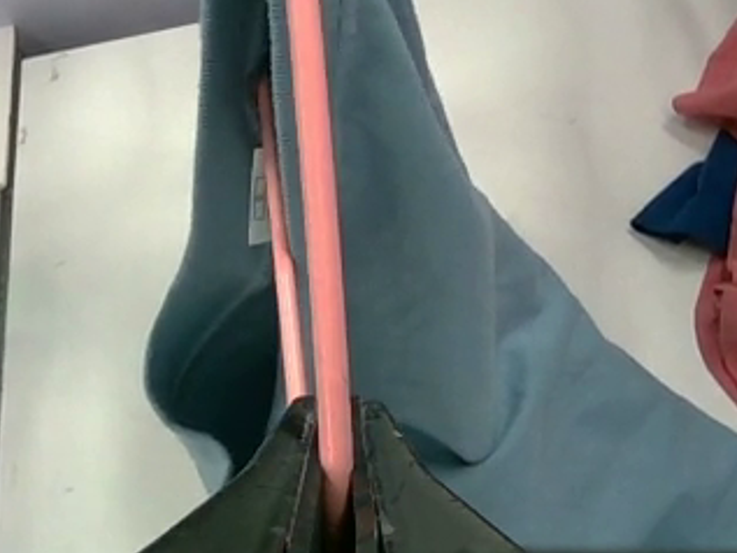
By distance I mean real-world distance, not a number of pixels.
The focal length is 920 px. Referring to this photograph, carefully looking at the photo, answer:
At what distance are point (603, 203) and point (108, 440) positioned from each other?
1.105 feet

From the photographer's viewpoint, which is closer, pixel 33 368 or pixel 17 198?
pixel 33 368

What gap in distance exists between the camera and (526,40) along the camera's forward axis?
0.693 meters

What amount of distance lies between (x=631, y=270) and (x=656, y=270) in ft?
0.049

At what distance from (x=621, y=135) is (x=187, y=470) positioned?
0.360 m

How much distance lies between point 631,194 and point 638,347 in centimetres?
11.8

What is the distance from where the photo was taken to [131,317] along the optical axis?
56.6 centimetres

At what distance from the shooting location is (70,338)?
55.9cm

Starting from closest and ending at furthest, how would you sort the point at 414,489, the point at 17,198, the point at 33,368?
1. the point at 414,489
2. the point at 33,368
3. the point at 17,198

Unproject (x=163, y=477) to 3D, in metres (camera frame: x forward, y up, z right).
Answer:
(0.497, -0.110, -0.112)

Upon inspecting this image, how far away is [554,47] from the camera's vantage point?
68.7 centimetres

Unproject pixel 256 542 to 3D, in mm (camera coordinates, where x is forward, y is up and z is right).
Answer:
(87, -25, -11)

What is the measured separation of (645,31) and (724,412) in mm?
322

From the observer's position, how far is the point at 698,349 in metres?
0.519

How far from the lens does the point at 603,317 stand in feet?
1.761

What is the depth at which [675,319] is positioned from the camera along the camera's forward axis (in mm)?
532

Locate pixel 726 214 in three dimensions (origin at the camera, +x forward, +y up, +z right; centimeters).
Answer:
(54.3, 3.6, 20.9)

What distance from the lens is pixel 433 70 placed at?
68.2cm

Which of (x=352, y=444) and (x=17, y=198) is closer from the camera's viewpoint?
(x=352, y=444)

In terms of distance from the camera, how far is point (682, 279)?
549 millimetres

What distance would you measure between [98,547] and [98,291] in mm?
172

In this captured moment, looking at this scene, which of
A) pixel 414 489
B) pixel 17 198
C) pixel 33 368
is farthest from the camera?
pixel 17 198
